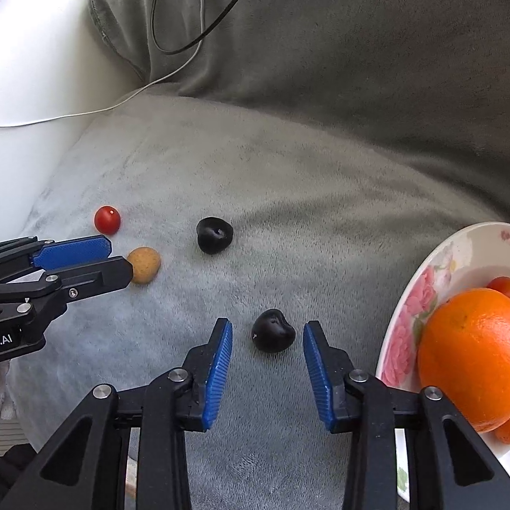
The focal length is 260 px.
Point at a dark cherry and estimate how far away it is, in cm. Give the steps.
Location: (273, 334)
Endpoints: (258, 316), (284, 350)
Apparent size = √((284 − 258)² + (350 − 316)²) = 43 px
Real size ≈ 2.3 cm
Distance from the camera = focal length × real size ÷ apparent size = 260 × 2.3 ÷ 43 = 13.9 cm
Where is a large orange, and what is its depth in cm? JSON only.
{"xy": [476, 349], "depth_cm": 7.1}
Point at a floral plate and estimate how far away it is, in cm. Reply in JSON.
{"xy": [483, 252], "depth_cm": 11.3}
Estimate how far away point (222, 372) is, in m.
0.09
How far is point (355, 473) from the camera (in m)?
0.04
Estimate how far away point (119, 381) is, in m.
0.15
